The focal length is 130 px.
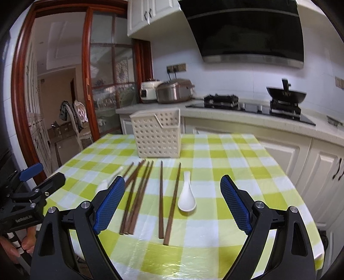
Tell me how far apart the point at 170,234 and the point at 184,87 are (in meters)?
1.064

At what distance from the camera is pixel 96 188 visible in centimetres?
29.9

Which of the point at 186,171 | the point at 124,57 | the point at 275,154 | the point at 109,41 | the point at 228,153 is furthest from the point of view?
the point at 124,57

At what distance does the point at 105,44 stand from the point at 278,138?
171.2 cm

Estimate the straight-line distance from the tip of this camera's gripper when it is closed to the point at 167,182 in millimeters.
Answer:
202

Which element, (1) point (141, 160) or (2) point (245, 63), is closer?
(1) point (141, 160)

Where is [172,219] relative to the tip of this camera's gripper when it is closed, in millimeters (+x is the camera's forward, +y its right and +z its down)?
(87, -2, 106)

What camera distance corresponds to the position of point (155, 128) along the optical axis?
0.392 meters

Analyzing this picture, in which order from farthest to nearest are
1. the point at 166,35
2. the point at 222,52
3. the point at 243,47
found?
the point at 166,35 > the point at 222,52 > the point at 243,47

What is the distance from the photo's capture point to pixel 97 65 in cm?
105.5

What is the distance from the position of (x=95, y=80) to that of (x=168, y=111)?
1134 mm

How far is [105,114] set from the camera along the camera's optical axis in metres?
1.274

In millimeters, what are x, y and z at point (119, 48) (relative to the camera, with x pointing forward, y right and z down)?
(1183, -628, -1100)

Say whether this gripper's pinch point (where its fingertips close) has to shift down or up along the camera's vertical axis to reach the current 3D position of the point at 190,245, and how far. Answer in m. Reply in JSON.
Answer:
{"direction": "down", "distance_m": 0.127}

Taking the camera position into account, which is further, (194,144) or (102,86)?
(102,86)

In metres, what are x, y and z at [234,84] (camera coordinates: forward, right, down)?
(1.007, 0.545, -0.511)

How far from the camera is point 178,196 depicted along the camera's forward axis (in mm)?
272

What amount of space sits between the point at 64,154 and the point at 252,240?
3.445 metres

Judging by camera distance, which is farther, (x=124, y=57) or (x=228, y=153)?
(x=124, y=57)

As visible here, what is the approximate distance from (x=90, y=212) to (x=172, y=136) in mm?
340

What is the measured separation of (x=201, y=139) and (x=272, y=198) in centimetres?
38.4

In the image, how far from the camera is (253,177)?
294 mm

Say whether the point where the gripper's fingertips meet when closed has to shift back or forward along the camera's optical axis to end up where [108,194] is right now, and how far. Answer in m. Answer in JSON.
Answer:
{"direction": "back", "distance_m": 0.043}

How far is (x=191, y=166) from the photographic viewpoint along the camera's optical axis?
377 millimetres

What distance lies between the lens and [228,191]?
0.098 meters

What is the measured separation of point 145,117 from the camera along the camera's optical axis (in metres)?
0.382

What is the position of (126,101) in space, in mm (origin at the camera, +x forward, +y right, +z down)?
(1490, -563, -491)
